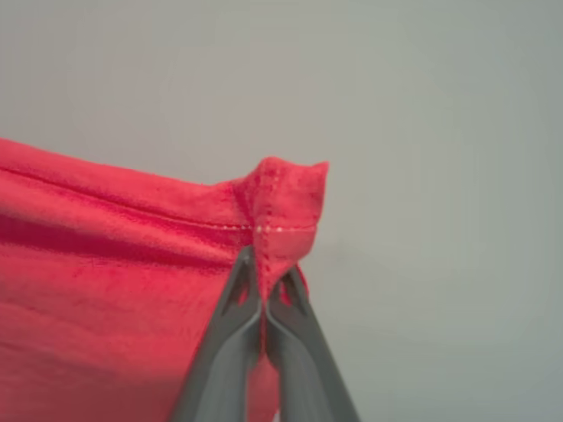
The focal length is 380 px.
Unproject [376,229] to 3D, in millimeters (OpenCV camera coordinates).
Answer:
(70, 14, 284)

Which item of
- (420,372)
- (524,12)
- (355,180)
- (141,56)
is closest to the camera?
(524,12)

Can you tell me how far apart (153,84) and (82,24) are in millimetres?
54

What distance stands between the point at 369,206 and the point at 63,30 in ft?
0.771

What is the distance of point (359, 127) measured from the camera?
24.5cm

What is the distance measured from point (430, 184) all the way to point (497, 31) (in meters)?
0.095

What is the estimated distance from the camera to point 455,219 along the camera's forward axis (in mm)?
274

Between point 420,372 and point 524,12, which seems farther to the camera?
point 420,372

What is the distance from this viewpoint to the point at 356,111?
240 mm

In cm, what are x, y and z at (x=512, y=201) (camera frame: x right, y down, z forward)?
(15.5, -0.6, 26.3)

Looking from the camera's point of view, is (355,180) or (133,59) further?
(355,180)

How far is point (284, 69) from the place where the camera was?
0.754ft

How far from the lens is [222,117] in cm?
24.9

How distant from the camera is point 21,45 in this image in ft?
0.763

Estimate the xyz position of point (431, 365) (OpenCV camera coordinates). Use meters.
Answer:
(0.143, 0.149, 0.366)

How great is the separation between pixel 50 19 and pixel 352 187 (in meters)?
0.225

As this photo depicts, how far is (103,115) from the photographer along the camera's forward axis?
254mm

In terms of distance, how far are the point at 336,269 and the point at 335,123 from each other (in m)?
0.122

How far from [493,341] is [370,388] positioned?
0.412 ft

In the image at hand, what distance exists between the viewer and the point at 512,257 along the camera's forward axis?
287 millimetres

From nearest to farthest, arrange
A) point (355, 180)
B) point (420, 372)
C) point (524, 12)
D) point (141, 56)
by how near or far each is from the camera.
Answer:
point (524, 12) → point (141, 56) → point (355, 180) → point (420, 372)

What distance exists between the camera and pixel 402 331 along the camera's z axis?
338 millimetres
